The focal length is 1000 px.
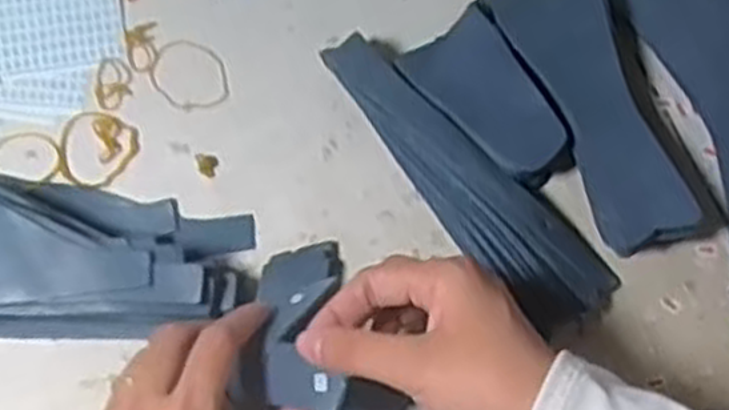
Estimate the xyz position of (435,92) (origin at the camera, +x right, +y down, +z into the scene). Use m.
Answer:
(0.036, -0.056, 0.507)

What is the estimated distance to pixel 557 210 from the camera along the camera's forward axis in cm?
50.8

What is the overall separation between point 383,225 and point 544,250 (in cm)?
8.5

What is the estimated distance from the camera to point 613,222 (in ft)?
1.556

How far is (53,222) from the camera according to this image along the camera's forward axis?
1.555 ft

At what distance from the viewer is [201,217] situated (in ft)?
1.703

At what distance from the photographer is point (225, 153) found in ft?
1.742

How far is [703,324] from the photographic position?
18.98 inches

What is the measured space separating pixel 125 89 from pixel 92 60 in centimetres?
2.4

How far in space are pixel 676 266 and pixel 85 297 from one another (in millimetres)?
283

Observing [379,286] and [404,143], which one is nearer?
[379,286]

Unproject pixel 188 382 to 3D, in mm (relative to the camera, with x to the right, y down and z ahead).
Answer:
(-70, 72, 405)

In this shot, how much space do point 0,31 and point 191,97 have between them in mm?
105

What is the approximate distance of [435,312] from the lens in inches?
15.64

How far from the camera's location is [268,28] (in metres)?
0.555

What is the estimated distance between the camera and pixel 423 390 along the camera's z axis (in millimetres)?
383

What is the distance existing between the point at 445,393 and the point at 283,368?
8.5 centimetres

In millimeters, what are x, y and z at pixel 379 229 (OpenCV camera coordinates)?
(8, 13, 510)

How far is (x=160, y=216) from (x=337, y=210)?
89 mm
